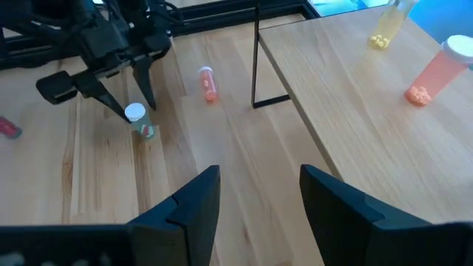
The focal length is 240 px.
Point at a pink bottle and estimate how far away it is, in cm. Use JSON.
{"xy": [452, 60], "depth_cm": 18.6}
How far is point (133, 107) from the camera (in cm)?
33.5
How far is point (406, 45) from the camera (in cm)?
27.8
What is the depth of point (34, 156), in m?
0.36
